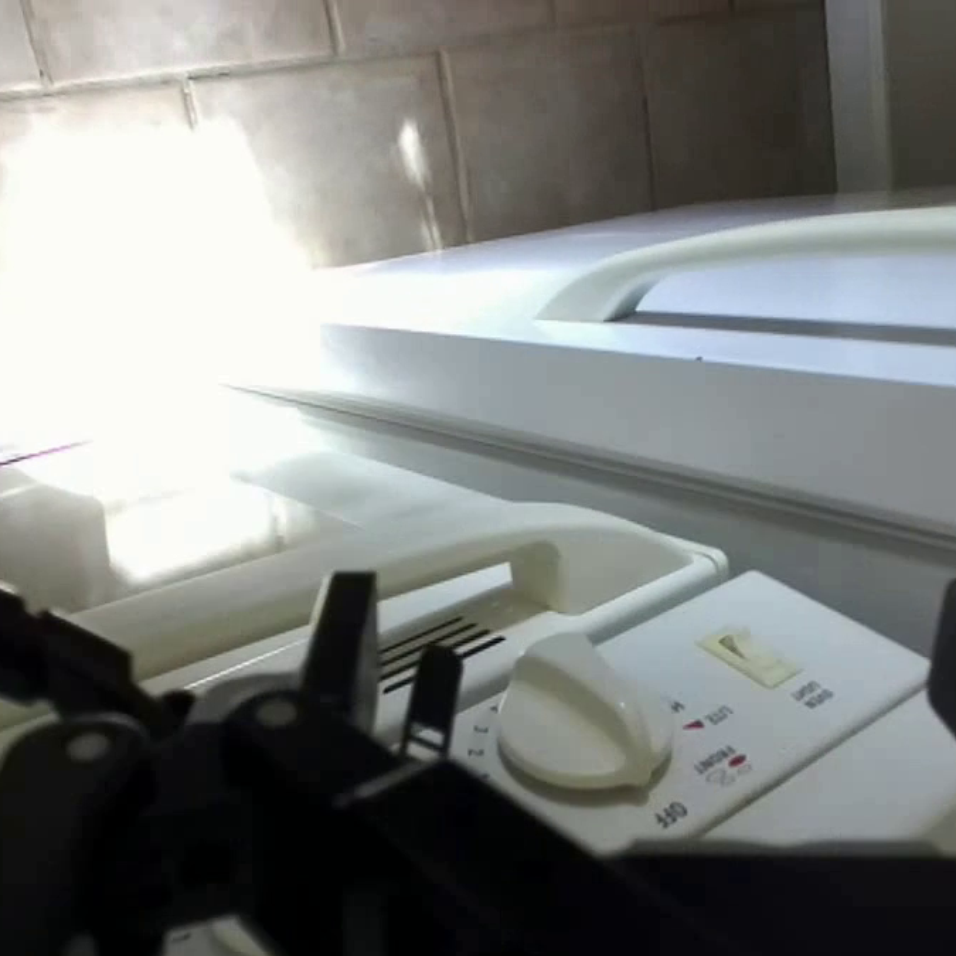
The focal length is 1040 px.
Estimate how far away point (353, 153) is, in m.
1.169
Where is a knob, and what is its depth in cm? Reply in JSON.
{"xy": [579, 715], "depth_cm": 28.8}
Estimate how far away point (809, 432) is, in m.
0.388
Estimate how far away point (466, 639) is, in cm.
36.7
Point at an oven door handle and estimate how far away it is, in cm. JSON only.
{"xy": [456, 548], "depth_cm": 34.5}
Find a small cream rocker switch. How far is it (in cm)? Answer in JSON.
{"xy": [751, 656], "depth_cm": 34.0}
